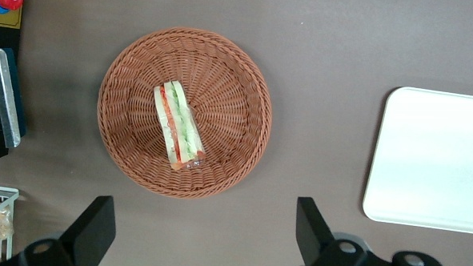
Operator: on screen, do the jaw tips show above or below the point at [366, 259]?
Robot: above
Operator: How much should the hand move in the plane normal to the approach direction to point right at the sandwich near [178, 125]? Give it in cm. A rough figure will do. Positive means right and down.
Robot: (-7, 4)
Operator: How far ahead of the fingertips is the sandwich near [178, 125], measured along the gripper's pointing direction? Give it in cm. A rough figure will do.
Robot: 32
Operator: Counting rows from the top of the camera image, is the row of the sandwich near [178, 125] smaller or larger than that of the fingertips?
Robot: smaller
